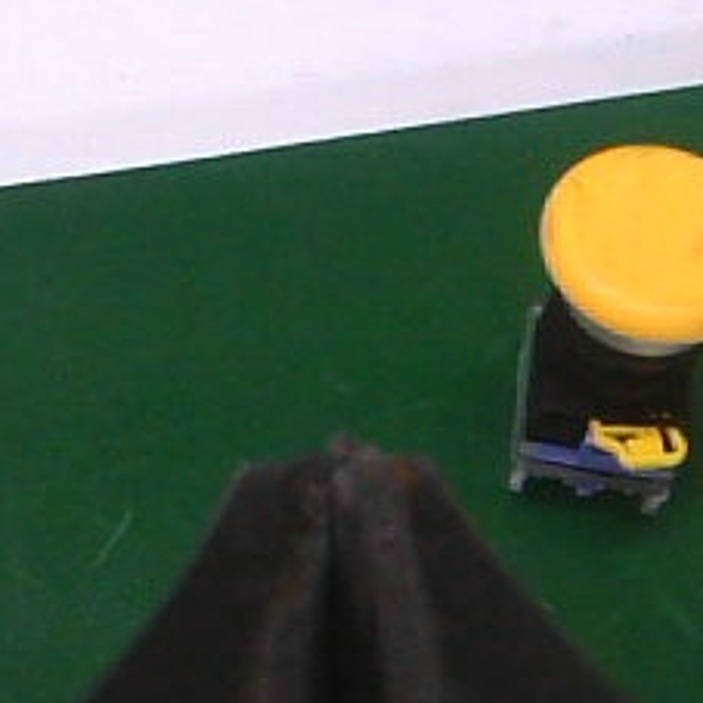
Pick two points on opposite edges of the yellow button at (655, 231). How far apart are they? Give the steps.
True size: about 3.6 cm
Edges: (641, 146), (674, 344)
Size in pixels = sqrt((674 - 641)^2 + (344 - 146)^2) = 201 px
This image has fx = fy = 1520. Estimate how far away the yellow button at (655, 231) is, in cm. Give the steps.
Depth = focal length * true size / size in pixels = 1520 * 3.6 / 201 = 27.2 cm
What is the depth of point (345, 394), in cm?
32.0
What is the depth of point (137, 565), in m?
0.297
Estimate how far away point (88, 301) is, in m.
0.331
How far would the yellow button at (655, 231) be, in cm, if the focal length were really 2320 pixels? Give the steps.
Depth = focal length * true size / size in pixels = 2320 * 3.6 / 201 = 41.6 cm
